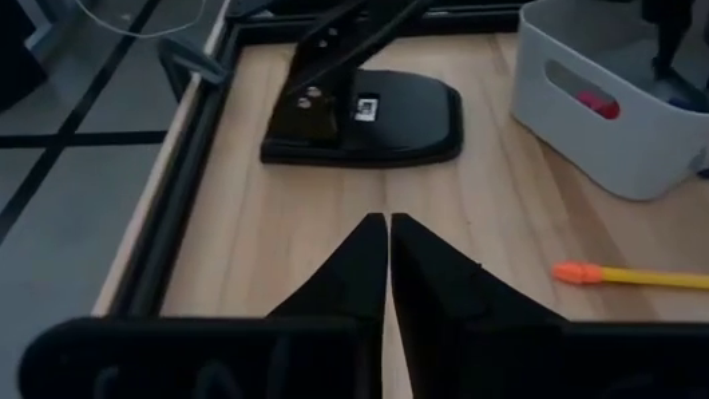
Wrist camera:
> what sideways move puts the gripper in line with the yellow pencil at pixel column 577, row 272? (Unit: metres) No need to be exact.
0.11 to the right
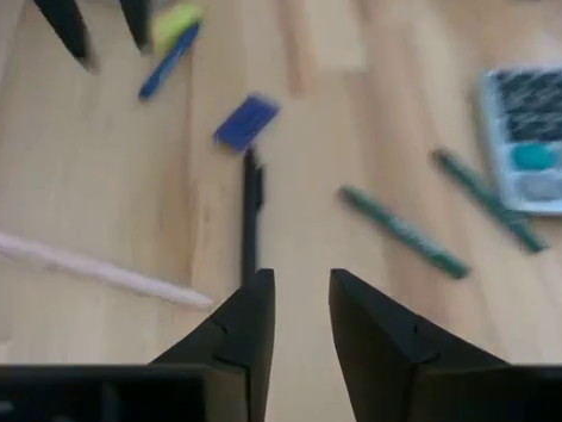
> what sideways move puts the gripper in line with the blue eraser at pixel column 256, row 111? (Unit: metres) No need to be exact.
0.02 to the left
